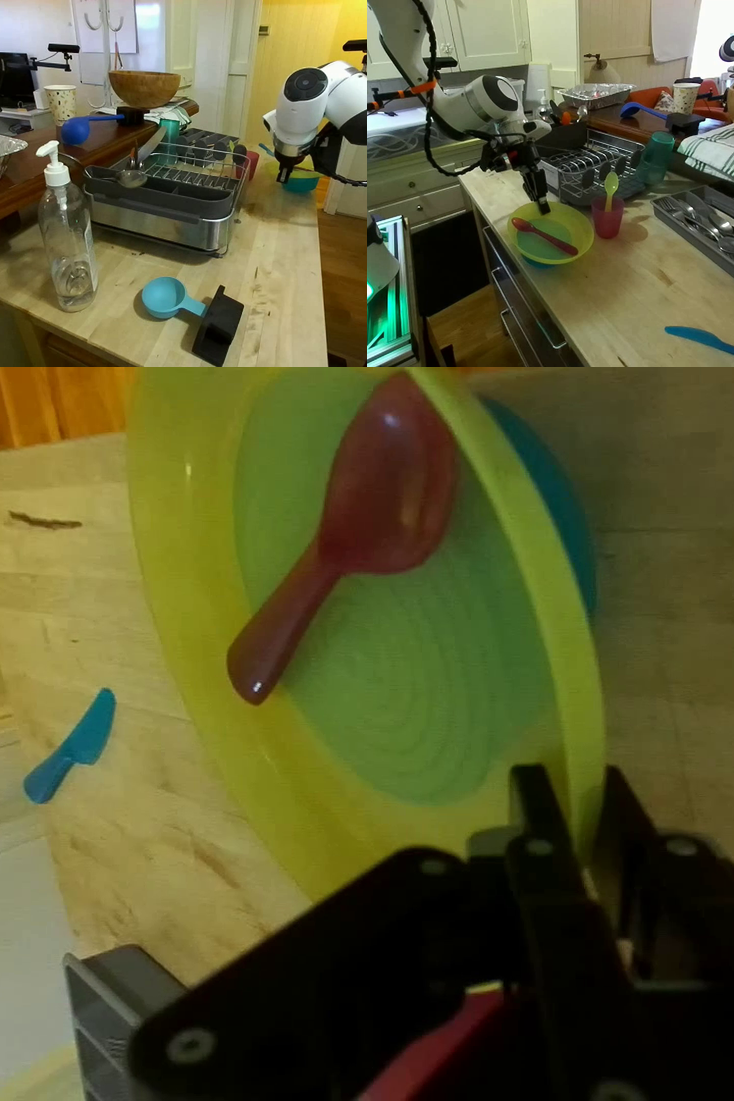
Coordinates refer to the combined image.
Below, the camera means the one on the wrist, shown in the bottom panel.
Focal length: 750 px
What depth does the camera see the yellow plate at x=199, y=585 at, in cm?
26.7 cm
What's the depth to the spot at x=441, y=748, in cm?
22.5 cm
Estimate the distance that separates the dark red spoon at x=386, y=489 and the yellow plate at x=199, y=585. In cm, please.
10.1 cm
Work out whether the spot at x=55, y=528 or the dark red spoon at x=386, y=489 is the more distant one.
The spot at x=55, y=528
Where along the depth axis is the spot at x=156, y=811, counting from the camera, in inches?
17.5 in
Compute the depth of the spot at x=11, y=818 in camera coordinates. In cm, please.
188.2 cm
